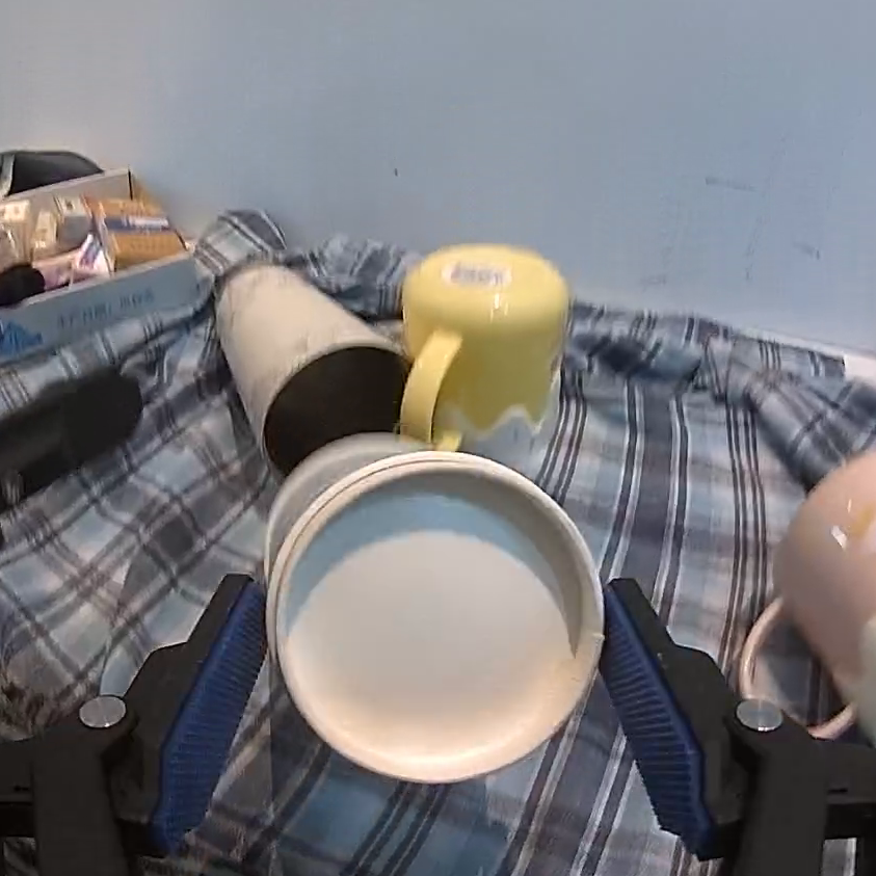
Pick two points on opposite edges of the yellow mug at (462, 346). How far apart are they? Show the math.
Real size ≈ 7.6 cm
Edge pixels: (404, 339), (559, 360)
Size in pixels = √((559 - 404)² + (360 - 339)²) = 156 px
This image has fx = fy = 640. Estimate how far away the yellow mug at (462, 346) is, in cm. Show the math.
Distance from the camera = focal length × real size / size in pixels = 640 × 7.6 / 156 = 31.2 cm
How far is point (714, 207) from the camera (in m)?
0.411
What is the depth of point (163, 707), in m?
0.077
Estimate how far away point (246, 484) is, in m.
0.322
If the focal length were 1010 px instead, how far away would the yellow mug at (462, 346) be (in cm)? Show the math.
Distance from the camera = focal length × real size / size in pixels = 1010 × 7.6 / 156 = 49.2 cm
